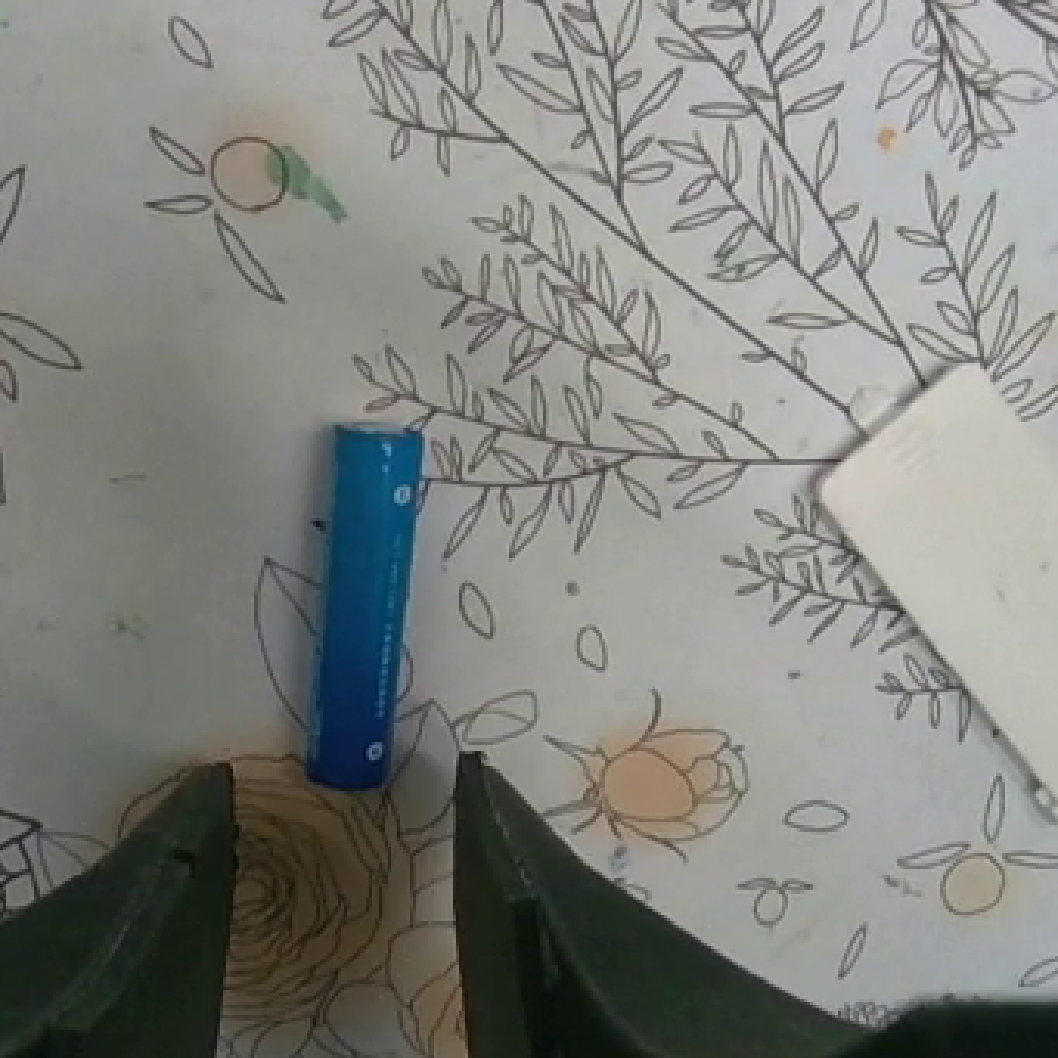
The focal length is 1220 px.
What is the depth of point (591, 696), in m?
0.15
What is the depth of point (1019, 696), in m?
0.15
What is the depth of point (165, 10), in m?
0.13
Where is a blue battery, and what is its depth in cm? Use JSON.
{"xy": [367, 600], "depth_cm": 14.3}
